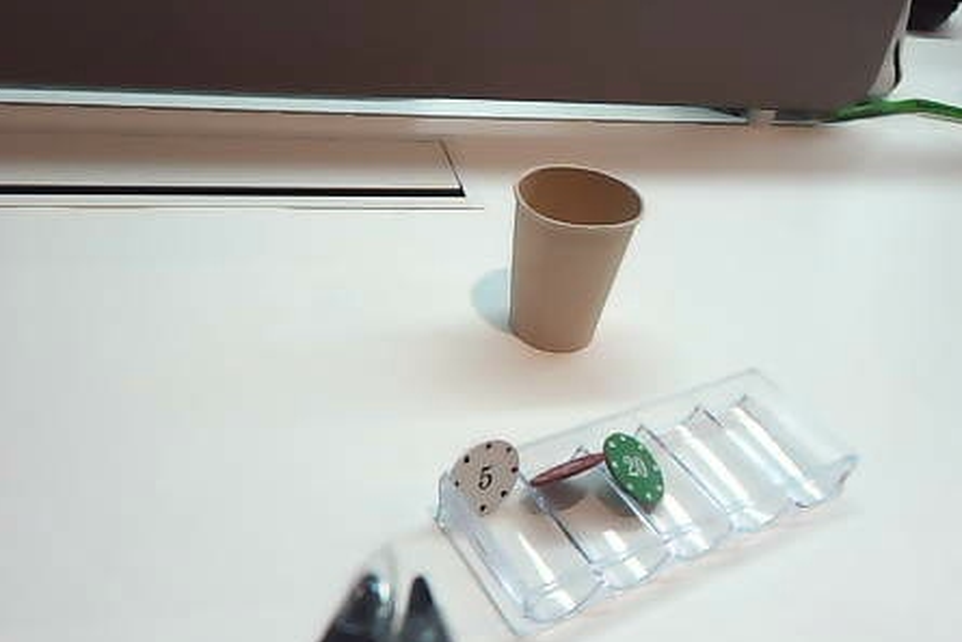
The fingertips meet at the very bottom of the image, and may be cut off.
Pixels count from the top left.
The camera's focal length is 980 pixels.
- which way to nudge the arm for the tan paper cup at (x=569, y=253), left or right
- right
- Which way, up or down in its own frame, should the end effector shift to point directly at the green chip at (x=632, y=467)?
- down
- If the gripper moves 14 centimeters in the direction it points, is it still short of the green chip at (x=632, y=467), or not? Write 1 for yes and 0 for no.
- 1
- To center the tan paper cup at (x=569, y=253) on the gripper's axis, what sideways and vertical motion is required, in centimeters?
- 5.1 centimeters right and 19.4 centimeters down
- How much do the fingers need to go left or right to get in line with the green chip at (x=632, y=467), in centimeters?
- 7.8 centimeters right
